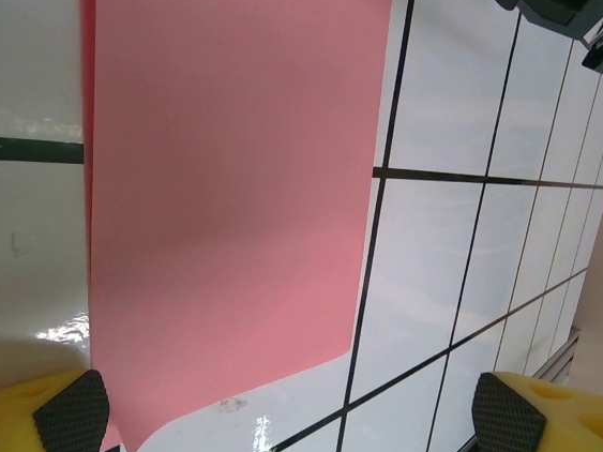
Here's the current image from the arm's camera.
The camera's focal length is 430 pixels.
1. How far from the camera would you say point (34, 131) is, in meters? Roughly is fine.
0.07 meters.
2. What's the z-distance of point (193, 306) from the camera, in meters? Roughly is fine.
0.11 meters.
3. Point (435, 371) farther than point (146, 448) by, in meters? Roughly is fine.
0.14 meters.
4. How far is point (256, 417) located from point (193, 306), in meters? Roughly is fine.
0.05 meters.
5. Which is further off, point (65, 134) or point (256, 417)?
Point (256, 417).
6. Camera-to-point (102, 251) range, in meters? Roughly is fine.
0.09 meters.
